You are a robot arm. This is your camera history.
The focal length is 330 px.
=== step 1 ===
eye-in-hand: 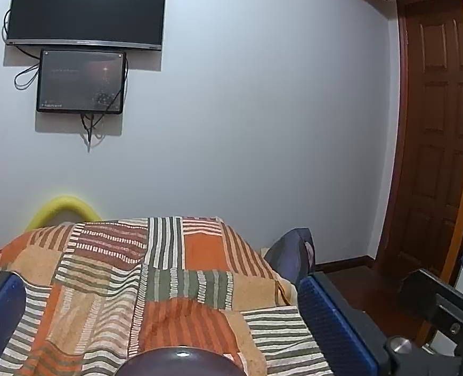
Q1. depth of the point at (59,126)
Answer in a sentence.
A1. The camera's distance to the point at (59,126) comes out to 1.32 meters.

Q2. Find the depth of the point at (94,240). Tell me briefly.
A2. The point at (94,240) is at a depth of 0.75 meters.

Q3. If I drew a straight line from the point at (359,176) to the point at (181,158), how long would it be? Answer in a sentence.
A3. The distance of the point at (359,176) from the point at (181,158) is about 1.27 meters.

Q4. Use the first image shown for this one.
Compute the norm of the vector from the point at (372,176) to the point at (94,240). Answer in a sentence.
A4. From the point at (372,176) to the point at (94,240) it is 2.01 meters.

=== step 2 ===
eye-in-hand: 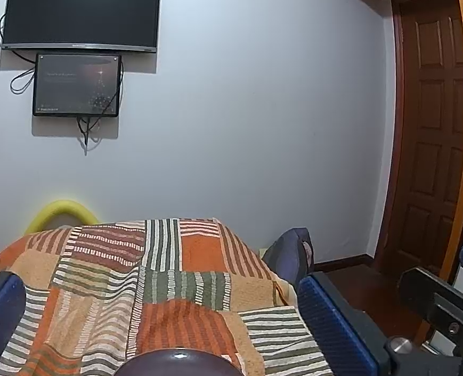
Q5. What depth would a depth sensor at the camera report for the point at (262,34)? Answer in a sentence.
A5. Looking through the camera, the point at (262,34) is about 1.65 meters away.

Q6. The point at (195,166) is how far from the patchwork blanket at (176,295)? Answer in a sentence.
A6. The patchwork blanket at (176,295) and the point at (195,166) are 1.05 meters apart.

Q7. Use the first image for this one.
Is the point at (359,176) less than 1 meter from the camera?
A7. no

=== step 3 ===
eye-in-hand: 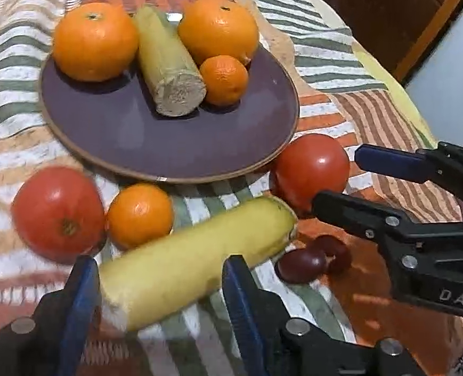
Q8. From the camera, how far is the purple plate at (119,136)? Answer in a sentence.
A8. The camera sees the purple plate at (119,136) at a depth of 0.19 meters.

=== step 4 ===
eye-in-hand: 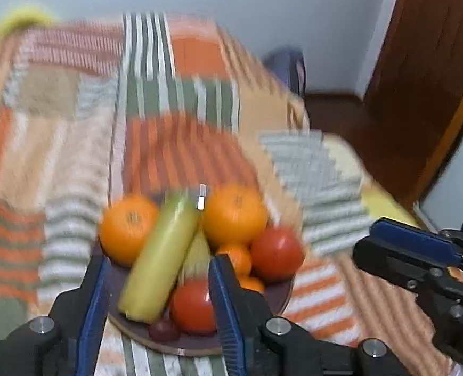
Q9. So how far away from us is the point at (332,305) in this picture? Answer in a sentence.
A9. The point at (332,305) lies at roughly 0.30 meters from the camera.

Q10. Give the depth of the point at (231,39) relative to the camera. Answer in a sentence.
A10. The distance between the lens and the point at (231,39) is 0.74 meters.

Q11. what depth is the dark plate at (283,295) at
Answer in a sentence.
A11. Seen from the camera, the dark plate at (283,295) lies at a depth of 0.29 meters.

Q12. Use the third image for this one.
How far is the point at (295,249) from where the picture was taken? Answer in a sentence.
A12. The point at (295,249) appears at a camera distance of 0.18 meters.

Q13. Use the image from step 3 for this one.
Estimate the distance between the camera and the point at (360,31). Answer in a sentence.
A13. The distance between the lens and the point at (360,31) is 1.89 meters.

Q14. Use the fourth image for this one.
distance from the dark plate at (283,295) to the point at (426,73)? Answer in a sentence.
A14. The dark plate at (283,295) and the point at (426,73) are 2.00 meters apart.

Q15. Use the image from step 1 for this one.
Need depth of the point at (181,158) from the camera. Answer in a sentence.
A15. The estimated depth of the point at (181,158) from the camera is 1.59 meters.

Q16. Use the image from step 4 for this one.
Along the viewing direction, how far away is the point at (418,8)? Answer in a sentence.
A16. The camera is separated from the point at (418,8) by 1.58 meters.

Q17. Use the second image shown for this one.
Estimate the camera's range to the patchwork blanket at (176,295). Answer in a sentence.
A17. The camera is separated from the patchwork blanket at (176,295) by 0.65 meters.

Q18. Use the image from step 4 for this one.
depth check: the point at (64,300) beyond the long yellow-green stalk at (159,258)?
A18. no

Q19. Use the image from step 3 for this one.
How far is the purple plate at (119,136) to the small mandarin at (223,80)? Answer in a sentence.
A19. The purple plate at (119,136) and the small mandarin at (223,80) are 0.08 meters apart.

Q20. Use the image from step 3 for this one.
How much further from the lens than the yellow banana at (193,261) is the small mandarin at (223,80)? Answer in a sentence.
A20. Compared with the yellow banana at (193,261), the small mandarin at (223,80) is farther from the lens by 0.07 meters.

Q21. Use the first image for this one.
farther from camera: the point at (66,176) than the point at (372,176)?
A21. no

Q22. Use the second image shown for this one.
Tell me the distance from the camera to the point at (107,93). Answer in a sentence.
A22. The estimated depth of the point at (107,93) from the camera is 1.31 meters.

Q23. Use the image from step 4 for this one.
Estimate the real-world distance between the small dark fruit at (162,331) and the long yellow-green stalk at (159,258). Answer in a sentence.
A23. A string stretched from the small dark fruit at (162,331) to the long yellow-green stalk at (159,258) would measure 0.06 meters.

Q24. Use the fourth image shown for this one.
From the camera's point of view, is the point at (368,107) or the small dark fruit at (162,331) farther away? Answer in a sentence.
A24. Between the small dark fruit at (162,331) and the point at (368,107), the one lying at greater depth is the point at (368,107).

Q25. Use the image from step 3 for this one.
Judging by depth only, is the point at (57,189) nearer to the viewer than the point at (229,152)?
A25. yes

